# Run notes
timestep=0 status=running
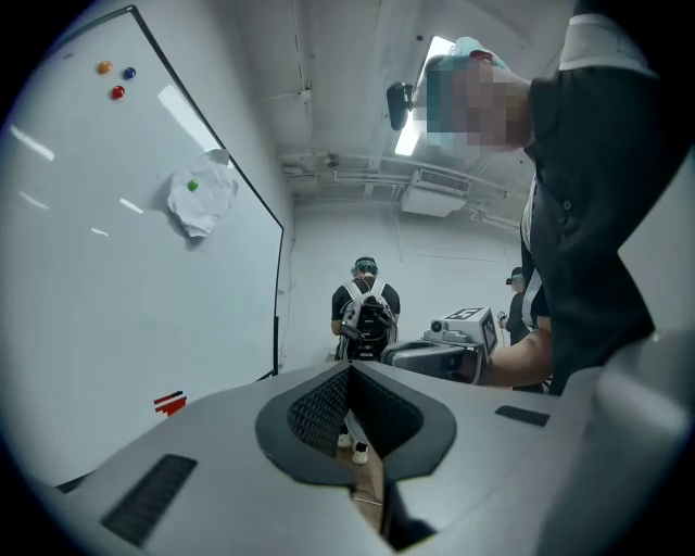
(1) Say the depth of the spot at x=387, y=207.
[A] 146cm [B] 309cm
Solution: [B]
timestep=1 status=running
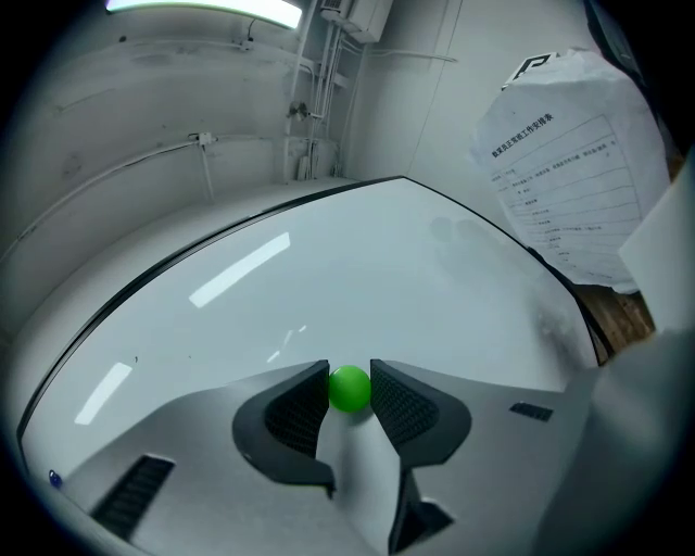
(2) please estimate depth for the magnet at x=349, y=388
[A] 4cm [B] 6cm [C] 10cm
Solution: [C]
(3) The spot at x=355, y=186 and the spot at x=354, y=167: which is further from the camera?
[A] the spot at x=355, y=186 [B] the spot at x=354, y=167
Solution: [B]
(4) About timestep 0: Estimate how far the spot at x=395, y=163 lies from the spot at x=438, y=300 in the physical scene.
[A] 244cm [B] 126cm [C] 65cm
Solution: [A]
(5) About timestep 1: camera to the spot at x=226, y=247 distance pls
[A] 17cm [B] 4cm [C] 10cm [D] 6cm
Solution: [A]
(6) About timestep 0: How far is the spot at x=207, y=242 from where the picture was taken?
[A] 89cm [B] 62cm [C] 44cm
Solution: [C]
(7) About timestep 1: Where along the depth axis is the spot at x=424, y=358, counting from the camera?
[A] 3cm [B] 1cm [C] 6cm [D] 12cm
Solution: [D]
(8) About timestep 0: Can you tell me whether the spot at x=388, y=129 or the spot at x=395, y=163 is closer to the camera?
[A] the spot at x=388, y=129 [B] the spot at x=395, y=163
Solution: [A]
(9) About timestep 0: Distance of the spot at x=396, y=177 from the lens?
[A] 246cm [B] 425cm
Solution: [A]
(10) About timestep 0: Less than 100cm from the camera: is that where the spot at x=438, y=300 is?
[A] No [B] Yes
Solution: [A]
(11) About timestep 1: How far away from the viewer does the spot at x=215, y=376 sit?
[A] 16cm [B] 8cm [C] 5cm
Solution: [B]
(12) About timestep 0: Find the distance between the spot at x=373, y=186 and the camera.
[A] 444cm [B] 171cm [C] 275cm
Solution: [C]
